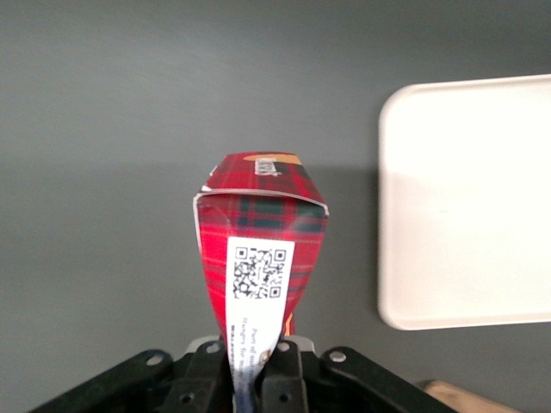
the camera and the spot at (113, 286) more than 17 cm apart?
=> yes
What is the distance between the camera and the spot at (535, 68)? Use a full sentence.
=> In camera coordinates, the spot at (535, 68) has a depth of 31.4 cm.
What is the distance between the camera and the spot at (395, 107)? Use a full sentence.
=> The camera is separated from the spot at (395, 107) by 32.2 cm.
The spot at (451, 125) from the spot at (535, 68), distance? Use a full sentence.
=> The distance from the spot at (451, 125) to the spot at (535, 68) is 8.9 cm.
